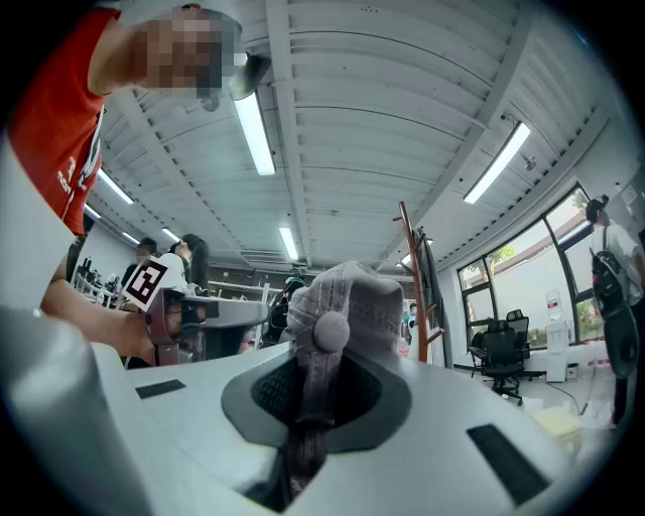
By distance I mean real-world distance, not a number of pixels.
point-to-point distance the point at (275, 260)–the point at (323, 234): 1.66 m
depth at the point at (249, 165): 1.79 m
sensor-to-point at (365, 248) distance: 3.59 m
the point at (297, 268)/the point at (435, 246) closer to camera: the point at (435, 246)
point-to-point distance the point at (297, 268)–the point at (249, 165): 2.92 m
farther from viewpoint the point at (323, 234) vs the point at (275, 260): the point at (275, 260)
lens-to-point at (408, 290) distance: 4.41 m
